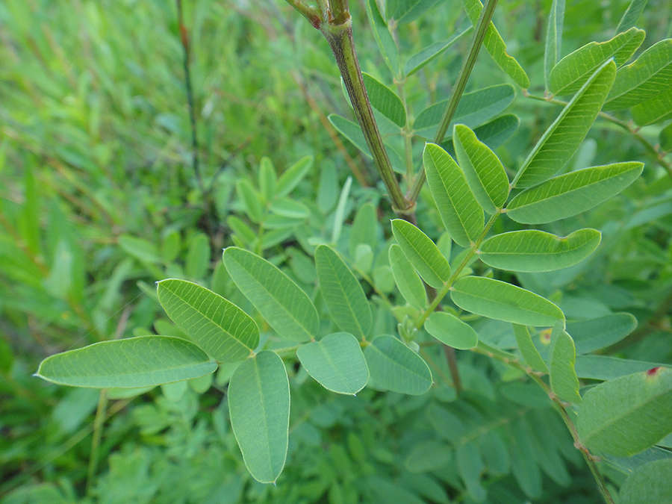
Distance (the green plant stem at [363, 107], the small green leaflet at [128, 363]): 6.5 cm
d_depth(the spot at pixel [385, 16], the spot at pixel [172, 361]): 2.1 cm
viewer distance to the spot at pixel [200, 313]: 9.6 cm
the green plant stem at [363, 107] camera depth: 9.7 cm
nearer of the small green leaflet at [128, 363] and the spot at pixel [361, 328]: The small green leaflet at [128, 363]
